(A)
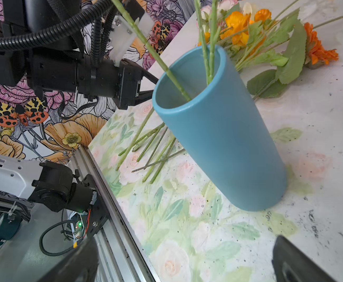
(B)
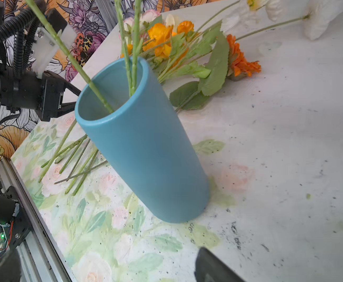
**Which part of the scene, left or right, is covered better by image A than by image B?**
left

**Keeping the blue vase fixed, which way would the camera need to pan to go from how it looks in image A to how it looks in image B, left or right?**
right

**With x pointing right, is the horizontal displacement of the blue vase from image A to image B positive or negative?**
negative

